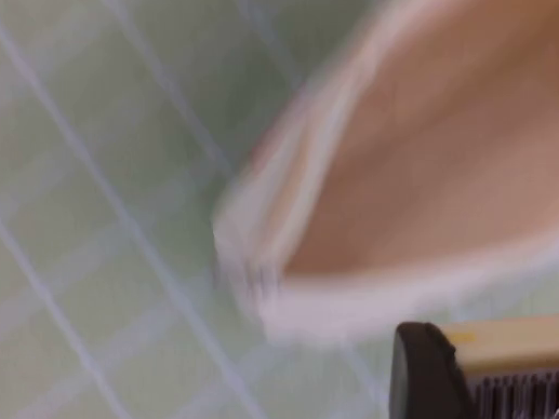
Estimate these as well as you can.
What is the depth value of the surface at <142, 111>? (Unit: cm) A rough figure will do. Roughly 31 cm.
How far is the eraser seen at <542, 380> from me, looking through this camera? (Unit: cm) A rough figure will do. Roughly 11 cm.
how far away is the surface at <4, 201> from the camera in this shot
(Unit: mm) Roughly 309 mm.
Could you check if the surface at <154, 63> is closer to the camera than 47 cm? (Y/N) Y.
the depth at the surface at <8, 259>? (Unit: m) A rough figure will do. Roughly 0.31 m.
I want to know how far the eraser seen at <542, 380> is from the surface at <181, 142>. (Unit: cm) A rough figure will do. Roughly 23 cm.
